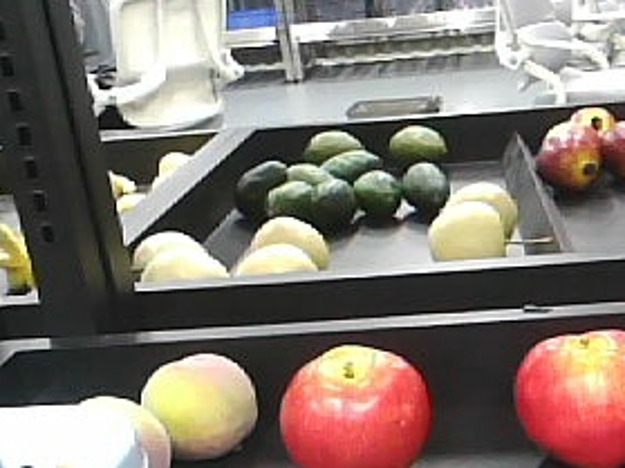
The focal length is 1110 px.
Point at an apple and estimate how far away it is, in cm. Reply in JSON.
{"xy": [357, 413], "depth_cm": 70.0}
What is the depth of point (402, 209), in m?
1.402
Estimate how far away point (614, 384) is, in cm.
69.8
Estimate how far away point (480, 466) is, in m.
0.760
